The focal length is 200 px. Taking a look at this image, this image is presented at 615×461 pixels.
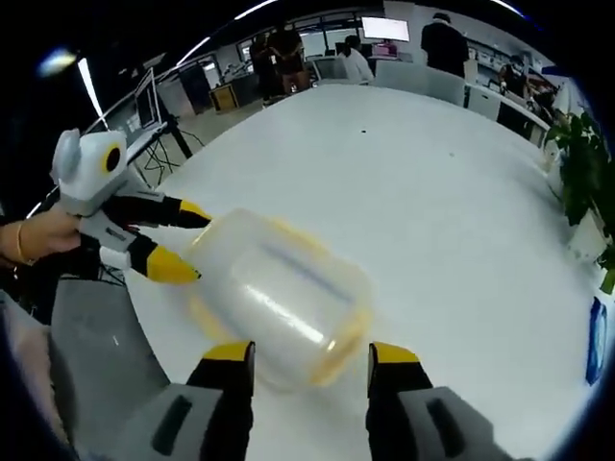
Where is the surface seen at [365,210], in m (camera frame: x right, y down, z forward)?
(0.078, -0.048, 0.270)

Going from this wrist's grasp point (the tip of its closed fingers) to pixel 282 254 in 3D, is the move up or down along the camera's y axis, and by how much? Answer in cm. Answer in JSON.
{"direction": "up", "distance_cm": 4.4}

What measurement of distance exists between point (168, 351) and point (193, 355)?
0.165 feet

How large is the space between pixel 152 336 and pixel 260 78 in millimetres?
4538

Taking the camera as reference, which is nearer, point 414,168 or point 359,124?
point 414,168

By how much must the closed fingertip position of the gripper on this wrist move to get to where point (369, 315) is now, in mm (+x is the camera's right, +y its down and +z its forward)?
(50, 16, 64)

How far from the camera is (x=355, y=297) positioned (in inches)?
8.09

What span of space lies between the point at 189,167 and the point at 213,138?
9.067 feet

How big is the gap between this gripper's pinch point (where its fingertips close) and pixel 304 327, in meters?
0.077

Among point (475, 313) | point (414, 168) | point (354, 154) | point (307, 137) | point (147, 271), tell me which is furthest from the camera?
point (307, 137)

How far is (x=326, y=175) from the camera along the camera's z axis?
331 mm

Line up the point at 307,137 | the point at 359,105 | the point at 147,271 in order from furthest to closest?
the point at 359,105 > the point at 307,137 > the point at 147,271

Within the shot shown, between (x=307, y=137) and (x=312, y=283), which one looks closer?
(x=312, y=283)

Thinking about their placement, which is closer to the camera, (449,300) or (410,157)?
(449,300)

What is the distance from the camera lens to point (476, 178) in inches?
10.84

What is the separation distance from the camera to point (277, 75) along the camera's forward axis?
8.910ft

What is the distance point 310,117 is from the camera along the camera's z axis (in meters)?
0.522

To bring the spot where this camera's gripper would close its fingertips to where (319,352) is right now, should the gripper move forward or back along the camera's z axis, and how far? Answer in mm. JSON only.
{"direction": "forward", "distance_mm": 51}

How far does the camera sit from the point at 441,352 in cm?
15.0

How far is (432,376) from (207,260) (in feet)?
1.050

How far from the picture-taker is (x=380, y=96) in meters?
0.612

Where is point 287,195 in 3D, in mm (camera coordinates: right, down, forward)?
(-34, -80, 317)

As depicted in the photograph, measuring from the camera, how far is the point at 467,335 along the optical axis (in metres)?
0.150

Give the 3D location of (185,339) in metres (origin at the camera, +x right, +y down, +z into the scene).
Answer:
(-0.160, 0.122, 0.206)

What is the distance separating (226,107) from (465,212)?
201.69 inches

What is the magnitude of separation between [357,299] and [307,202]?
0.164 metres

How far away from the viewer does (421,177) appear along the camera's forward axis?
29.4 cm
